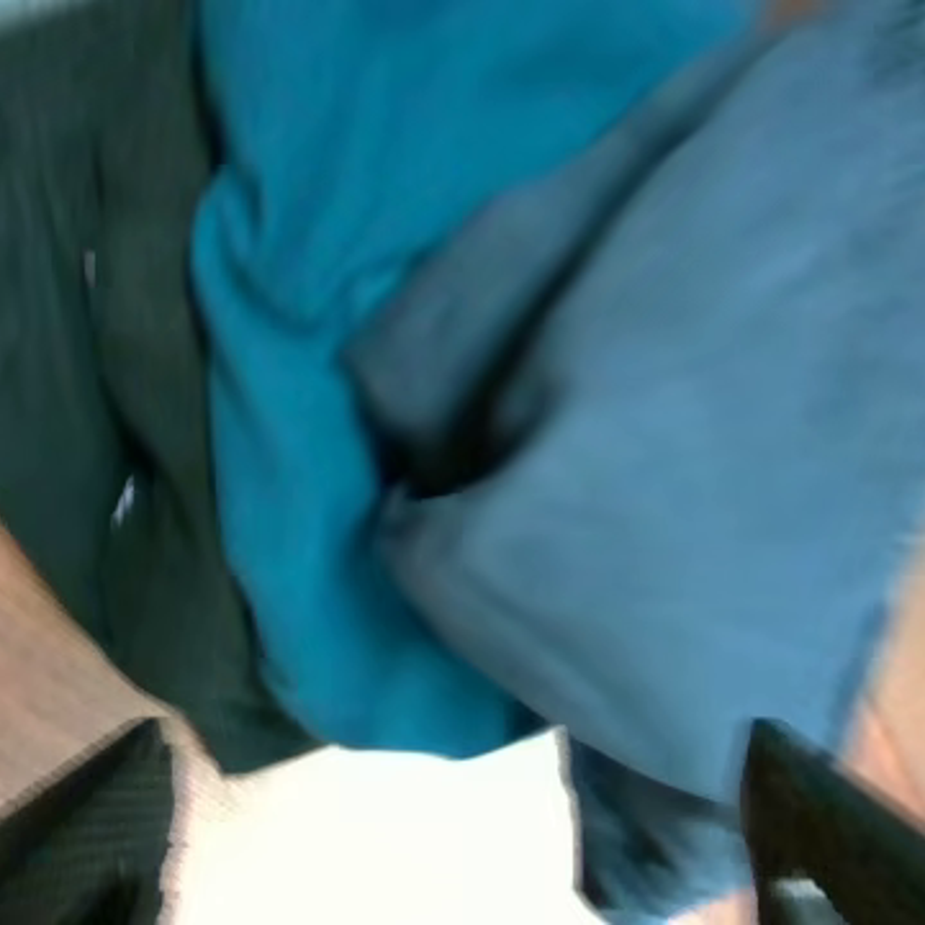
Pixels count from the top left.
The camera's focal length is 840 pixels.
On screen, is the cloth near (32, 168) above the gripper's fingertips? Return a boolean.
true

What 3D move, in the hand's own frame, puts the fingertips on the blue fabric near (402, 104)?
left 1.4 cm / up 6.2 cm / forward 14.3 cm

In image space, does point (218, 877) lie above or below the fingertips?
below

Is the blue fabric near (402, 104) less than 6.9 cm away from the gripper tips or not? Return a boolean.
false

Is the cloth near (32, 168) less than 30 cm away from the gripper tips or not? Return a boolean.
true

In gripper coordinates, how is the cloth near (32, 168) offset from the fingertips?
left 10.4 cm / up 4.8 cm / forward 14.1 cm

